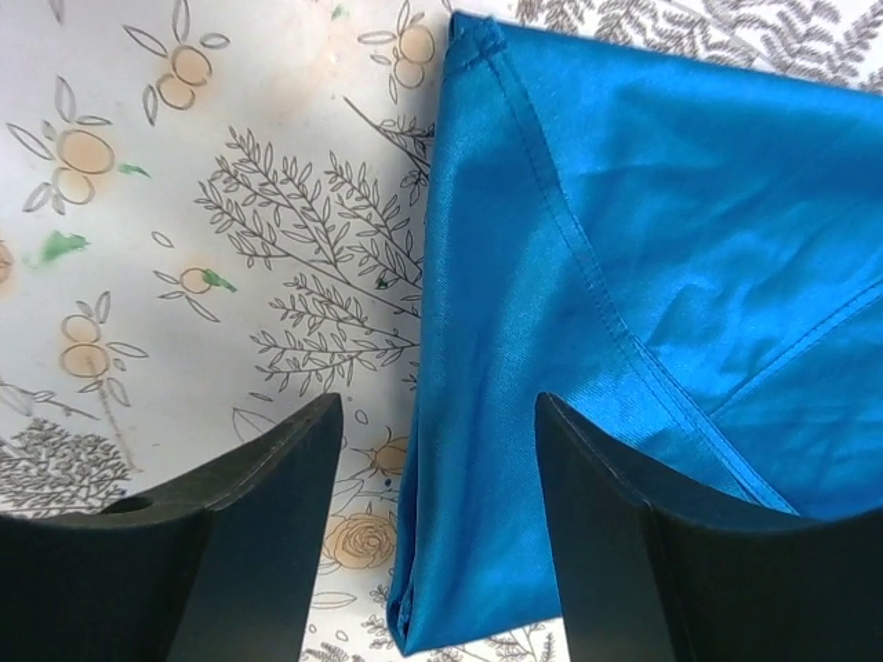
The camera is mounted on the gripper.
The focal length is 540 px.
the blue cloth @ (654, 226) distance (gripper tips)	9.8cm
